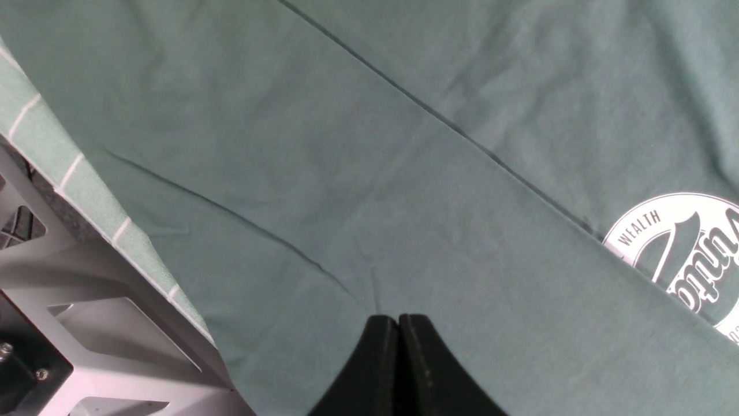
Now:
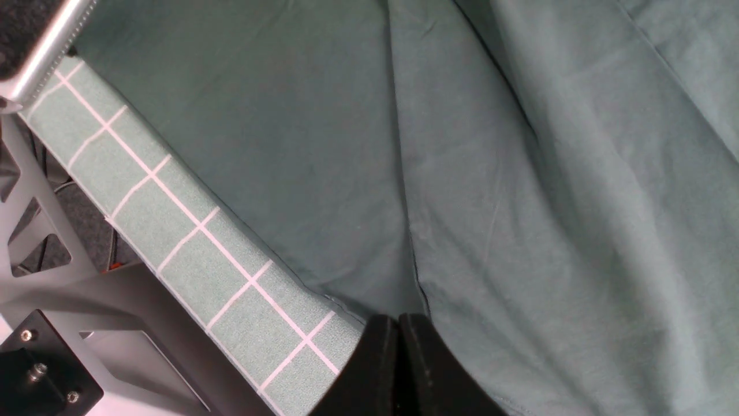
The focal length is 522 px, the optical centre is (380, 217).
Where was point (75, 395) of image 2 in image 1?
[44, 372]
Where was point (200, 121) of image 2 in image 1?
[139, 78]
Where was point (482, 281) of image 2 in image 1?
[450, 233]
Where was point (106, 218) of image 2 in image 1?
[55, 189]
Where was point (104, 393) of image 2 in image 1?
[74, 367]
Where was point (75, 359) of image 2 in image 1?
[42, 336]
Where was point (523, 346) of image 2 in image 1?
[495, 299]
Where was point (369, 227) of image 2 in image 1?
[328, 183]
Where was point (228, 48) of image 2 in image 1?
out of view
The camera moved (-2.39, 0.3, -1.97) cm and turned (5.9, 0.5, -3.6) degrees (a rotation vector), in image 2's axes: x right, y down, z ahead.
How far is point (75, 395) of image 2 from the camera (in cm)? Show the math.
Match in image 1: (44, 372)
Lens distortion: small
Corrected for the turn = (44, 372) rotated by (-5.9, -0.5, 3.6) degrees = (14, 411)
Shift in x = 14 - 75 = -61 px
Pixels from centre = 14 - 380 = -366 px
Depth = (focal length * move right - pixels from centre * move ahead) / shift = (522 * (-2.39) - (-366) * (-1.97)) / (-61) = (-1247.58 - 721.02) / (-61) = -1968.6 / (-61) = 32.3 cm
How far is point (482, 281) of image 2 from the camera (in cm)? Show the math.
Match in image 1: (450, 233)
Lens distortion: small
Corrected for the turn = (450, 233) rotated by (-5.9, -0.5, 3.6) degrees = (443, 291)
Shift in x = 443 - 482 = -39 px
Pixels from centre = 443 - 380 = 63 px
Depth = (focal length * move right - pixels from centre * move ahead) / shift = (522 * (-2.39) - 63 * (-1.97)) / (-39) = (-1247.58 - (-124.11)) / (-39) = -1123.47 / (-39) = 28.8 cm
